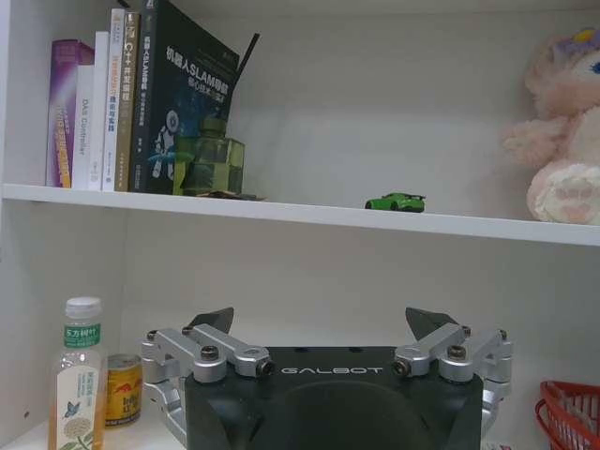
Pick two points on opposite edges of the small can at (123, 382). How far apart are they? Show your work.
Physical size ≈ 9.7 cm
Edges: (122, 423), (125, 354)
Size in the image = √((125 − 122)² + (423 − 354)²) = 69 px
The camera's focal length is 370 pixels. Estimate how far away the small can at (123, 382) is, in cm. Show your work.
Distance from the camera = focal length × physical size / size in the image = 370 × 9.7 / 69 = 52.0 cm
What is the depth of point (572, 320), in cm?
54.6
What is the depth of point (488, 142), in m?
0.56
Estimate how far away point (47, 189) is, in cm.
44.6
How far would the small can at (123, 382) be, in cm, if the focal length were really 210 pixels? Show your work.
Distance from the camera = focal length × physical size / size in the image = 210 × 9.7 / 69 = 29.5 cm
